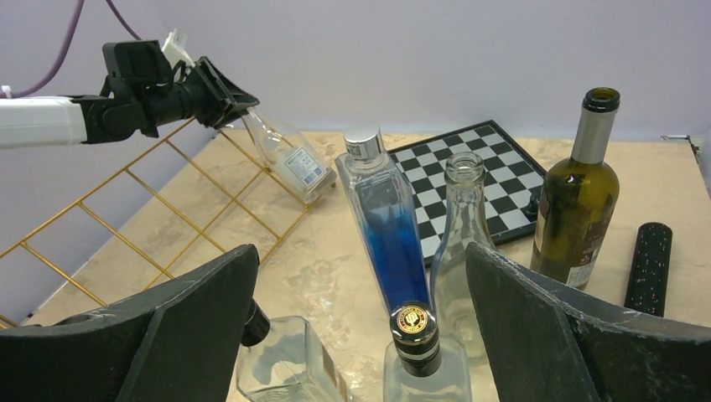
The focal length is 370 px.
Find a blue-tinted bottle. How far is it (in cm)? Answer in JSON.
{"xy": [378, 190], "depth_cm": 34.1}
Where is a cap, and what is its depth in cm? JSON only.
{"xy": [361, 136], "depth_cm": 32.3}
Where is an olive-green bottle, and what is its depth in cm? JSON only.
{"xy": [581, 184], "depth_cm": 36.8}
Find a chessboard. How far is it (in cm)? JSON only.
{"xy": [514, 172], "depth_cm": 66.5}
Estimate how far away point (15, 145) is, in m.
0.418
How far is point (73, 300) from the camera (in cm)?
70.0
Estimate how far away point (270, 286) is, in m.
0.622
